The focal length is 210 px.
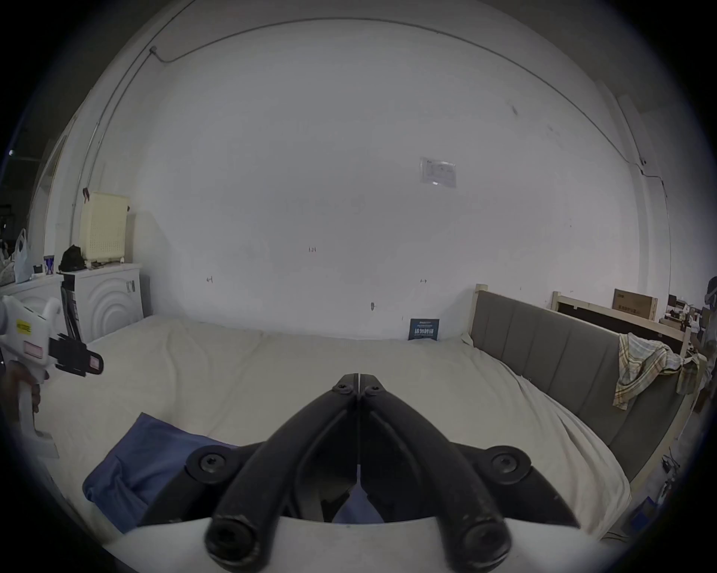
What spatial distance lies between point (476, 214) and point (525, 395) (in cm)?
100.6

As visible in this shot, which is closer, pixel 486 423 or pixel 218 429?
pixel 218 429

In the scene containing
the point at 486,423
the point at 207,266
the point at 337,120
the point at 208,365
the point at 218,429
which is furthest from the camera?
the point at 207,266

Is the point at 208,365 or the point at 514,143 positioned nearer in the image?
the point at 208,365

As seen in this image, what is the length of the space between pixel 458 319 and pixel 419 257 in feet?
1.466

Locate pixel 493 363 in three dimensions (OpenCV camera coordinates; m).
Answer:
(0.587, 0.333, 0.763)

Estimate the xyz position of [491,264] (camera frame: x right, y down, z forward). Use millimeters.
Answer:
(819, -138, 1143)

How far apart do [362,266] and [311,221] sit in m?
0.365

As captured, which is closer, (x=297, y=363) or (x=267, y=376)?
(x=267, y=376)

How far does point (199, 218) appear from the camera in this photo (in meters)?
1.024

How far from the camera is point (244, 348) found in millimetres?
825

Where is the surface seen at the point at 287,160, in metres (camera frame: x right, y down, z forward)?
(-0.398, -0.706, 1.013)

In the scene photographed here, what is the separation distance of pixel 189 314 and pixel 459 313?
1709 mm

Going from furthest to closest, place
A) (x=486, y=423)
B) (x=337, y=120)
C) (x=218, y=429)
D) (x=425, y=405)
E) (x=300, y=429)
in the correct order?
(x=337, y=120) > (x=425, y=405) > (x=486, y=423) > (x=218, y=429) > (x=300, y=429)

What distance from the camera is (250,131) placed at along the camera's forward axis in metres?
0.965

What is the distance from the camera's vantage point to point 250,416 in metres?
0.446

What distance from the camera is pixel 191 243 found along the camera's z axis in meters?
1.041

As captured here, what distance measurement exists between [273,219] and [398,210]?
0.673 meters

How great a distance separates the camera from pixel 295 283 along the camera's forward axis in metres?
1.105

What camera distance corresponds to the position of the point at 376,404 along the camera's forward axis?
8.1 centimetres

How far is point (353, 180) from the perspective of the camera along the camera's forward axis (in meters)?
1.049

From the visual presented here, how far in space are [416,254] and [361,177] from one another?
1.691 feet

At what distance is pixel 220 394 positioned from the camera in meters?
0.497
